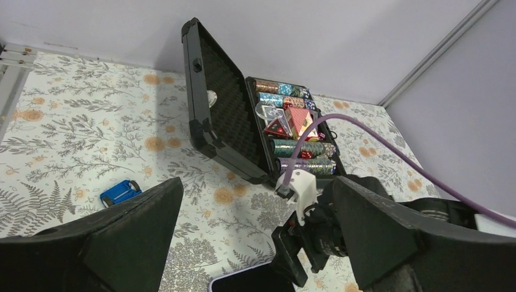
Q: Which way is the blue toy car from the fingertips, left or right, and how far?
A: Left 22.8cm.
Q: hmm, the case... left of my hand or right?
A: Left.
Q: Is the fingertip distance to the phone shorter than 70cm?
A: Yes.
